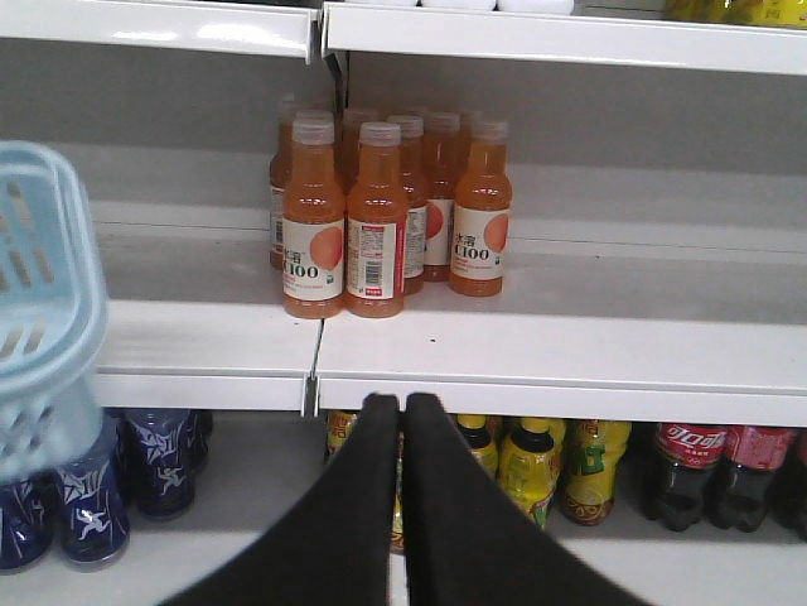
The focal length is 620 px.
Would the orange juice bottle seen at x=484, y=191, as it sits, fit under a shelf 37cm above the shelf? yes
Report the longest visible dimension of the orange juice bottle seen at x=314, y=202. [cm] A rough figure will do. I'd say 20cm.
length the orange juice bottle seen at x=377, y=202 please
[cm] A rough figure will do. Approximately 20cm.
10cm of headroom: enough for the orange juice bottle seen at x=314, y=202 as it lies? no
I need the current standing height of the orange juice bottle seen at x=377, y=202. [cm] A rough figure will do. Its top is 19cm up.
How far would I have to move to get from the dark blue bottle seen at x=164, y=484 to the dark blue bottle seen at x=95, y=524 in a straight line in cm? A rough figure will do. Close to 9cm.
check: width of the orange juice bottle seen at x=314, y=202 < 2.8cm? no
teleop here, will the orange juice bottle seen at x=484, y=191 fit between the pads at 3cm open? no
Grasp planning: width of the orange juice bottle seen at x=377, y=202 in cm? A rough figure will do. I'd estimate 6cm.
